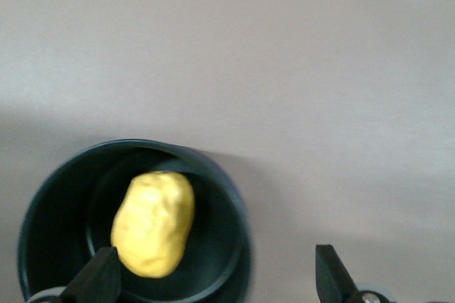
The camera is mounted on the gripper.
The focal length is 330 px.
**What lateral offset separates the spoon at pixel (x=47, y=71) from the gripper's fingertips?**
Not found.

**In the photo, does the potato at pixel (x=153, y=223) appear to the left of the hand? Write 1 for yes and 0 for no.**
1

**How far past the fingertips, in the pointing direction, is the pot at pixel (x=220, y=266)?**
Approx. 5.3 inches.

